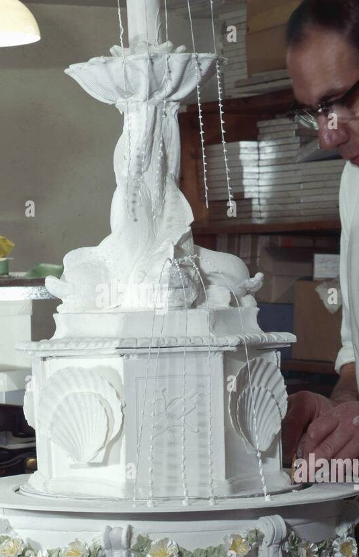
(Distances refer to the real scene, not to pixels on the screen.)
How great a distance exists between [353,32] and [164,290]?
0.54m

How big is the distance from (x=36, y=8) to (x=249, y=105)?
101 centimetres

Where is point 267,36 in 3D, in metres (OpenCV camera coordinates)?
(0.29, -0.80, 4.00)

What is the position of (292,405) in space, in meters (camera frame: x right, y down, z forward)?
(0.19, 0.21, 1.98)

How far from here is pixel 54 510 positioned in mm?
1663

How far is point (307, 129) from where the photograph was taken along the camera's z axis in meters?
3.96

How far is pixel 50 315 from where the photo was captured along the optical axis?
3105 mm

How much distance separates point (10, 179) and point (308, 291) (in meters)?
1.33

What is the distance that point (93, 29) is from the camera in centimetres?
467

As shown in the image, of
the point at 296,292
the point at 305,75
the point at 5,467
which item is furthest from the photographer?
the point at 296,292

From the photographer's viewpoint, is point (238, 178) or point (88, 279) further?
point (238, 178)

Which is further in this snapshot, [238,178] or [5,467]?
[238,178]

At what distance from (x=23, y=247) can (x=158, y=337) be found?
289 centimetres

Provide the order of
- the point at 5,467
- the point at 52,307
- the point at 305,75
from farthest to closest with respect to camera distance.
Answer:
the point at 52,307 → the point at 5,467 → the point at 305,75

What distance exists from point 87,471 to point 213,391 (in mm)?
225

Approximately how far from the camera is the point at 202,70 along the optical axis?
1823 millimetres

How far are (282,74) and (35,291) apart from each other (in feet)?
4.43

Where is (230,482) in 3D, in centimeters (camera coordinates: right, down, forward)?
(8, 30, 174)

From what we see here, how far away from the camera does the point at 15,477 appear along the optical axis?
1982mm

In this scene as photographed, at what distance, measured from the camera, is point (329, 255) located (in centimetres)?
377

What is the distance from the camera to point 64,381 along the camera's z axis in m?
1.76

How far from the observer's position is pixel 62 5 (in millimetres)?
4627

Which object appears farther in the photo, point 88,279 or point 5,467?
point 5,467
